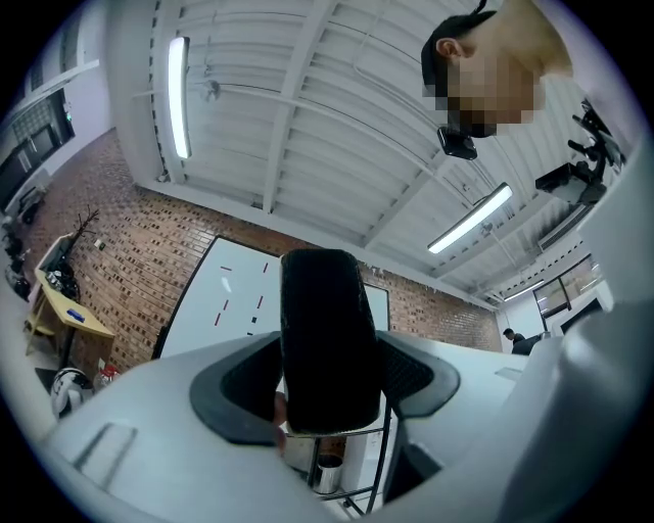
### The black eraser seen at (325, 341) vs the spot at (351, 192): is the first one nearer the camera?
yes

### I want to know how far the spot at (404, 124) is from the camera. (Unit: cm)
106.9 centimetres

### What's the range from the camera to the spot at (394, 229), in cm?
216.6 centimetres

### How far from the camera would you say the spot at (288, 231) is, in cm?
194.3 centimetres

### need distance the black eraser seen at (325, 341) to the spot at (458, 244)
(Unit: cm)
313.0 centimetres

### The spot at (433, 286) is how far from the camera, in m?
2.597 metres

